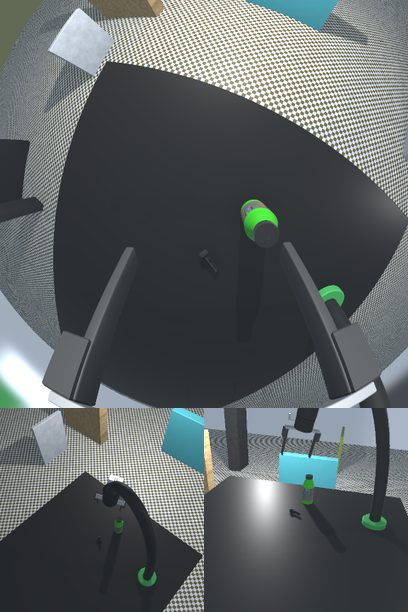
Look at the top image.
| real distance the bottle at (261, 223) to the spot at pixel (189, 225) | 163 millimeters. |
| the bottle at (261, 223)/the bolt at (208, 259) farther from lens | The bolt. |
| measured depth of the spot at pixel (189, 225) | 335 millimeters. |
